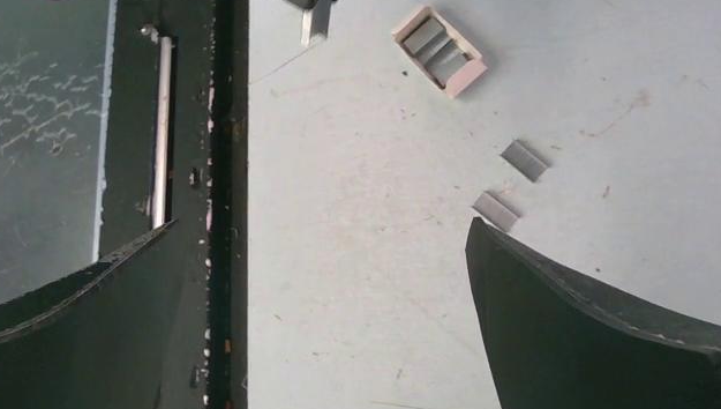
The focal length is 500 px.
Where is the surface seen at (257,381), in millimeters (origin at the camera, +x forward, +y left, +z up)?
(357, 74, -126)

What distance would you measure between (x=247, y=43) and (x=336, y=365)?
0.268m

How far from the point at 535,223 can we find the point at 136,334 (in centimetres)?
24.7

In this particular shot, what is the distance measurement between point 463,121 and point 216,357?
24.9 cm

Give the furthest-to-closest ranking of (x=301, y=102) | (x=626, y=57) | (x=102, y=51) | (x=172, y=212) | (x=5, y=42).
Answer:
(x=5, y=42)
(x=102, y=51)
(x=172, y=212)
(x=301, y=102)
(x=626, y=57)

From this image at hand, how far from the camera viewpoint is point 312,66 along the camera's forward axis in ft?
1.226

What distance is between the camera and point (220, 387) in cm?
37.3

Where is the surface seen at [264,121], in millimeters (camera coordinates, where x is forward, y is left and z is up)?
(383, 75, 65)

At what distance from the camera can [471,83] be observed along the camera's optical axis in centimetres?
32.6

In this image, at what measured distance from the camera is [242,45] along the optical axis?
1.367 ft

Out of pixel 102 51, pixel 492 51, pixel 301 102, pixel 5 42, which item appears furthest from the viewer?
pixel 5 42

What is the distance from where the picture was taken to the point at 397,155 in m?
0.339

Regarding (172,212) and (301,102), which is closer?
(301,102)

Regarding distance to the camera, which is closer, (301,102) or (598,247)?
(598,247)

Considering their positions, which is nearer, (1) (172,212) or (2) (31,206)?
(1) (172,212)

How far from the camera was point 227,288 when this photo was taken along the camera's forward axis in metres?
0.383

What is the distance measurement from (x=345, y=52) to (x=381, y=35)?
0.029m

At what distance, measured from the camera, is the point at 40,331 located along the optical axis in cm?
7.2

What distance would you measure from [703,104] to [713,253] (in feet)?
0.263

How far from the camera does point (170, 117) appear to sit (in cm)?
41.9

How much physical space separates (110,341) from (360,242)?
0.823 ft

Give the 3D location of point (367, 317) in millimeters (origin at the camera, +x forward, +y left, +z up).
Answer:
(333, -4, -74)

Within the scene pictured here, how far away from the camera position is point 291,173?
36.9 cm
